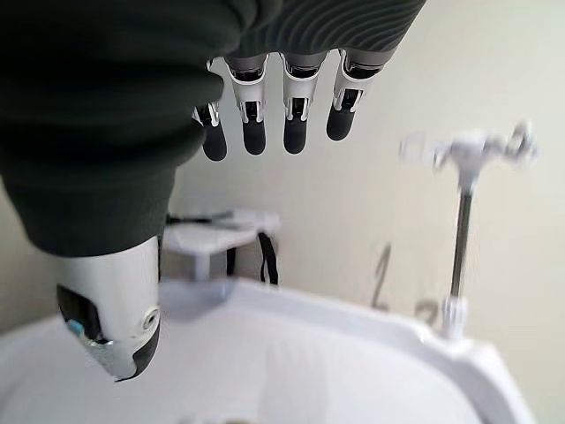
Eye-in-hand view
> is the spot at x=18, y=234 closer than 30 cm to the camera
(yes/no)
no
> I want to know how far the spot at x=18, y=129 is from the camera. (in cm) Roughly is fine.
~4 cm
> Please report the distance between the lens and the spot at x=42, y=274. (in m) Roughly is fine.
~0.55 m
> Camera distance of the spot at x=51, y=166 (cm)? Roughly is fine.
~5 cm
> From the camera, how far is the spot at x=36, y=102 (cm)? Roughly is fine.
~4 cm
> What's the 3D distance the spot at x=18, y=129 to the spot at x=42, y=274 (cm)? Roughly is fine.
~68 cm
